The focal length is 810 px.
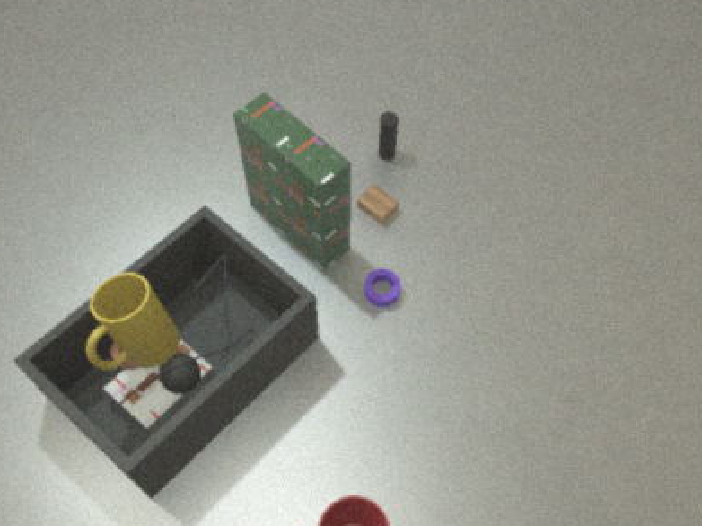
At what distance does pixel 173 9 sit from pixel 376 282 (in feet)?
2.06

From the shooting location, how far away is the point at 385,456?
3.359 feet

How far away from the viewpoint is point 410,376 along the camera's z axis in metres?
1.08

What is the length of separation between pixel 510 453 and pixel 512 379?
0.341ft

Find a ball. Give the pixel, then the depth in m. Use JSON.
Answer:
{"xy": [180, 374], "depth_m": 0.992}

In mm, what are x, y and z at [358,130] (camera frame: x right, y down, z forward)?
(13, -209, 1295)

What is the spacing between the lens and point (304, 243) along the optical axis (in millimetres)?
1153

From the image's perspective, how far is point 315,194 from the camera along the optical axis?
39.97 inches

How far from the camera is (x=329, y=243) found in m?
1.11

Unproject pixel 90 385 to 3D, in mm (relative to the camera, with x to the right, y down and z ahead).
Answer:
(-339, 161, 1071)

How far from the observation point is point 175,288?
112.0cm

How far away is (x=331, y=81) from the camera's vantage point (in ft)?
4.42

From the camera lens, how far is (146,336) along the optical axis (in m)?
0.96

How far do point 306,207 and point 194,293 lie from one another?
21.2cm

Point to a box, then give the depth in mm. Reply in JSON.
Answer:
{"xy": [295, 180], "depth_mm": 1033}
